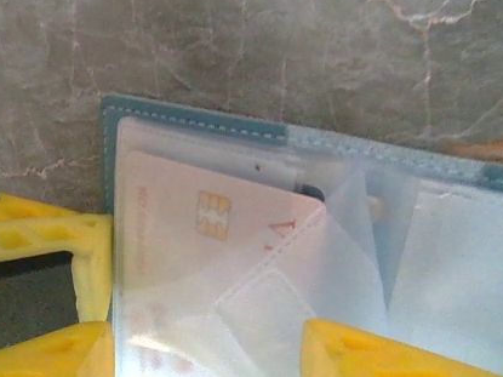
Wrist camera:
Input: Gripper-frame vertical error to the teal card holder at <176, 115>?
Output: up 2.7 centimeters
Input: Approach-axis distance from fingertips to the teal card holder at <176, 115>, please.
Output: roughly 5.6 centimeters
